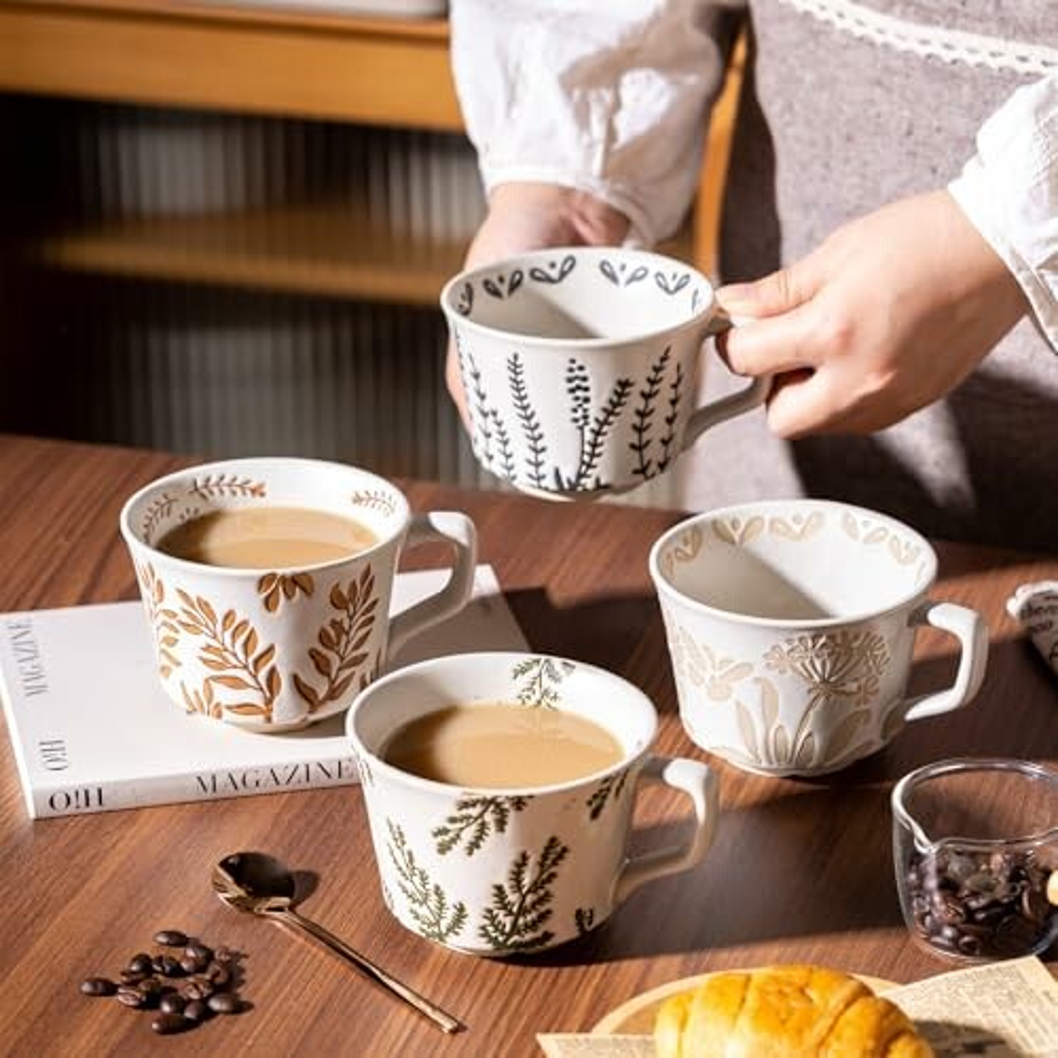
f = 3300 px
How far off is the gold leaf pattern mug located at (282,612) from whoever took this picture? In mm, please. 1146 mm
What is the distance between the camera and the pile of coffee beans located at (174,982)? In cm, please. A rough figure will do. 105 cm
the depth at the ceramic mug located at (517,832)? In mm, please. 1036 mm
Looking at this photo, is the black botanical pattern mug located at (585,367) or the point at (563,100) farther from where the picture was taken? the point at (563,100)
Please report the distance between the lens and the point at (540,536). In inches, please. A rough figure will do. 54 in
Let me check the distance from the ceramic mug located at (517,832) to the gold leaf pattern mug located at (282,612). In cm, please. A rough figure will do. 15 cm
